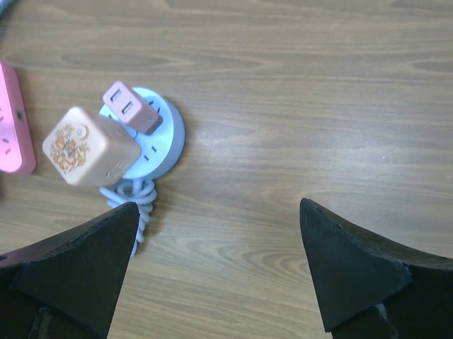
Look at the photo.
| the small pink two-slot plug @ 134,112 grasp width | 2.8 cm |
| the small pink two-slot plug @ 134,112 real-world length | 5.5 cm |
